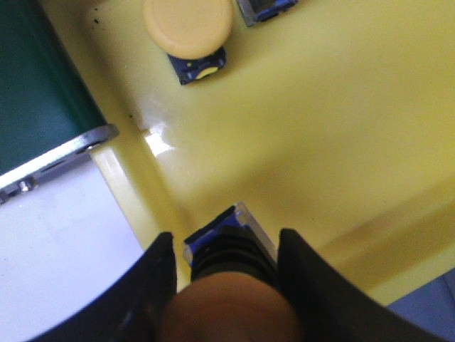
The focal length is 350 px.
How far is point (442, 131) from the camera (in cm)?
24.0
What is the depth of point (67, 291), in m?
0.228
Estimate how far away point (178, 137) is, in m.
0.226
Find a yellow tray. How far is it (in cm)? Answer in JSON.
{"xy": [323, 127], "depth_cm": 23.3}
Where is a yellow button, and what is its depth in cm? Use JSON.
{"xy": [190, 28], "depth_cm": 14.9}
